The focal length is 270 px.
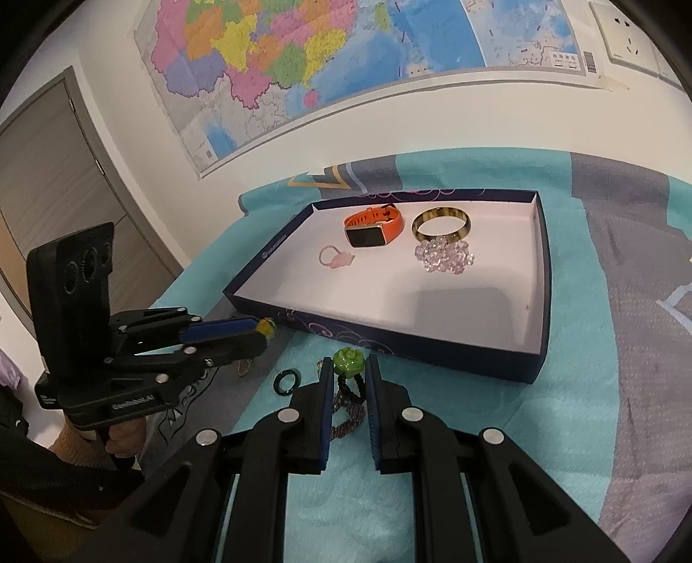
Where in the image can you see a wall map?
(329, 65)

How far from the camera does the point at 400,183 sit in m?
0.37

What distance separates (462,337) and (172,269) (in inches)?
60.40

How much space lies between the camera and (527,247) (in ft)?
0.64

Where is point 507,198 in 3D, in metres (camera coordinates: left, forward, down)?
(-0.162, 0.219, -0.102)

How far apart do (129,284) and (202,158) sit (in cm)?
90.9

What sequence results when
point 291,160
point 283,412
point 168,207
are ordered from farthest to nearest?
point 168,207, point 291,160, point 283,412

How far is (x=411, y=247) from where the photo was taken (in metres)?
0.25

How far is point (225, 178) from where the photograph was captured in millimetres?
617

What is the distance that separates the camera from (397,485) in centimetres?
11.6

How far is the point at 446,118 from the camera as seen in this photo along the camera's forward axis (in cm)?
27.9

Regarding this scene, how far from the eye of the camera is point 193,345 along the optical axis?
0.465 ft

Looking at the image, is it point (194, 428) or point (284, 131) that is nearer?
point (194, 428)

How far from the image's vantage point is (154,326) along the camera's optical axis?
16.0 cm

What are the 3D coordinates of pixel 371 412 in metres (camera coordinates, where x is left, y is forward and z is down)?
(-0.008, 0.087, 0.040)

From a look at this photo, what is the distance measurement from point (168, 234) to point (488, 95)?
1.51 metres

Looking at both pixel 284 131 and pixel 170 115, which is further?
pixel 170 115

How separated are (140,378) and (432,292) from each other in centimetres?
21.0
